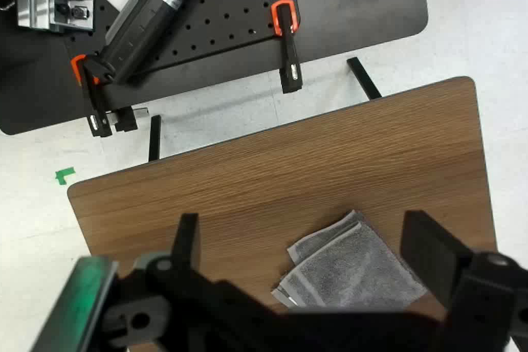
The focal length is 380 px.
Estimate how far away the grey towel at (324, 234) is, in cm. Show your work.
True span ≈ 13.2 cm
Edge pixels: (290, 257), (359, 211)
Apparent span = sqrt((359 - 290)^2 + (257 - 211)^2) = 83 px
Distance from the camera = focal length * true span / apparent span = 380 * 13.2 / 83 = 60.4 cm
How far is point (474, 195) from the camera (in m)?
0.575
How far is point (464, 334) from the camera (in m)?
0.077
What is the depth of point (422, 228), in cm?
14.4
